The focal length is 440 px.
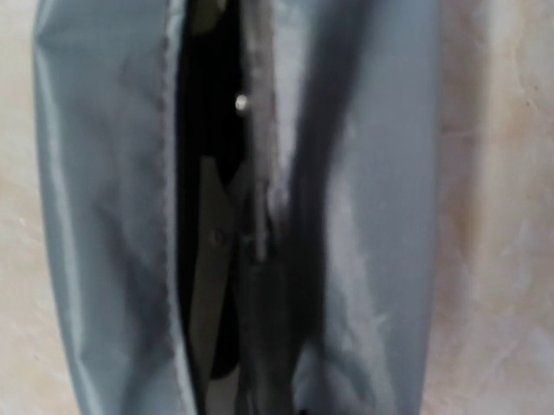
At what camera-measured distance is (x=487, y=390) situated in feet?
0.63

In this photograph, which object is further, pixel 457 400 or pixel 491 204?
pixel 457 400

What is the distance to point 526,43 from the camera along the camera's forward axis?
0.497ft

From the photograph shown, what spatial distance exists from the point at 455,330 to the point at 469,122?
91mm

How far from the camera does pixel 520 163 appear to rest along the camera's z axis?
0.16 m

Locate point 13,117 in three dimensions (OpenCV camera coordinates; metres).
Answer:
(-0.109, -0.038, 0.169)

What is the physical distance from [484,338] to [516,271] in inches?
1.36

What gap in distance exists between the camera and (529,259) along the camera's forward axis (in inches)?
6.83

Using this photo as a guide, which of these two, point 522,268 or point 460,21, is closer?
point 460,21

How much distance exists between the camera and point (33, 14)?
0.517 feet

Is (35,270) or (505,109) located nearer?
(505,109)

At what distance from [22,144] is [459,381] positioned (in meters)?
0.22

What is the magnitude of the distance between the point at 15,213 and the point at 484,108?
0.661 feet

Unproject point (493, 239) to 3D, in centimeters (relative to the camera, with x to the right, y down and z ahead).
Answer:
(9.2, 1.3, 17.2)

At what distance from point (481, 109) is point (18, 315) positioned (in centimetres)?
22.5

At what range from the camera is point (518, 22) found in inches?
5.90

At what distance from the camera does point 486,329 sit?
0.600 ft

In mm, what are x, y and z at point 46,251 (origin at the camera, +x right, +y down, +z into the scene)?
(-101, 19, 184)

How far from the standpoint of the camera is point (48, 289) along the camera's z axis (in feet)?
0.62

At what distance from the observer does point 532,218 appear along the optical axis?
0.554ft

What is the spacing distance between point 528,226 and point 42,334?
0.742 ft
